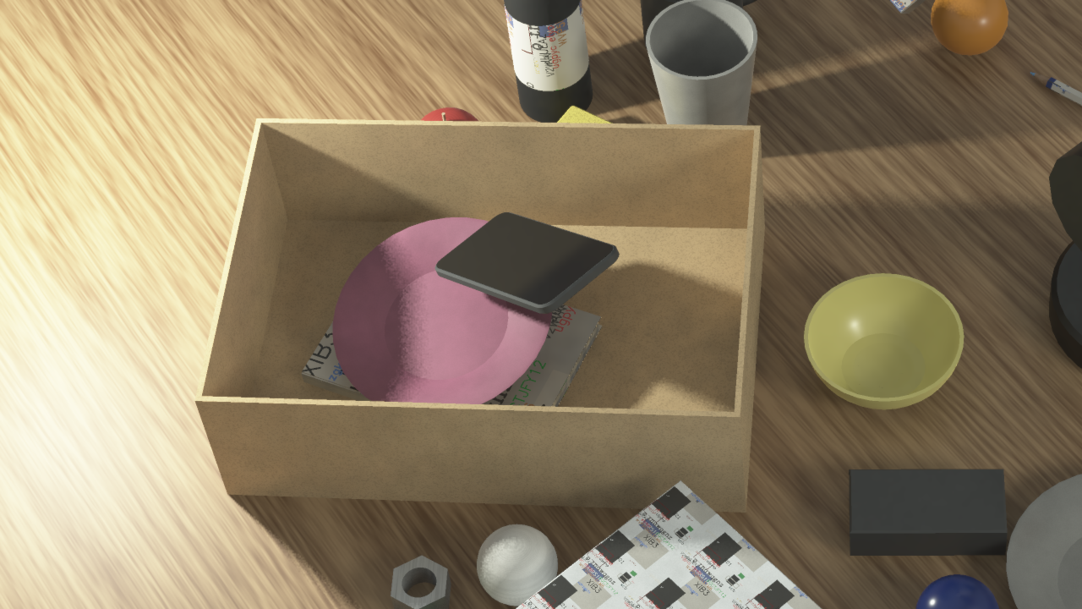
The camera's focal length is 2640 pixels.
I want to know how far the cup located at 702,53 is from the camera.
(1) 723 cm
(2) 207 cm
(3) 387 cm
2
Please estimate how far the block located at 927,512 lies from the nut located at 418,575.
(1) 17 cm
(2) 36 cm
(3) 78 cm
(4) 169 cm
2
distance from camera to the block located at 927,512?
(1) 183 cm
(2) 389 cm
1
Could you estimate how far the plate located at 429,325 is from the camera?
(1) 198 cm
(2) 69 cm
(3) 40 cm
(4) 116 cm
1
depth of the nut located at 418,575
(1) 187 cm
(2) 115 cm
1
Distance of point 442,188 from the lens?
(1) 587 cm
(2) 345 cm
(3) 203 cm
3
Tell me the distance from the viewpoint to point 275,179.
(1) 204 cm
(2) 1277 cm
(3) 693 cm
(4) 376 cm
1
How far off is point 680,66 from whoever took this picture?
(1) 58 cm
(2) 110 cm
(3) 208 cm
3
